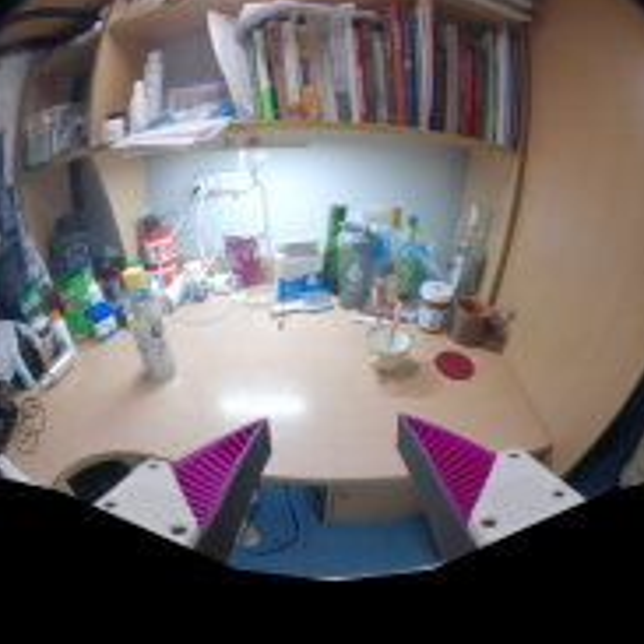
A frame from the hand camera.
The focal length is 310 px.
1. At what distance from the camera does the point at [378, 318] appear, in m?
Its depth is about 0.807 meters.
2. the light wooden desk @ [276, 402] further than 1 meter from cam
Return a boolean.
false
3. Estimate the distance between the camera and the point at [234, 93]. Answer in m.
The depth is 0.464 meters.
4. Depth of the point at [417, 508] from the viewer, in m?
The depth is 0.982 meters.
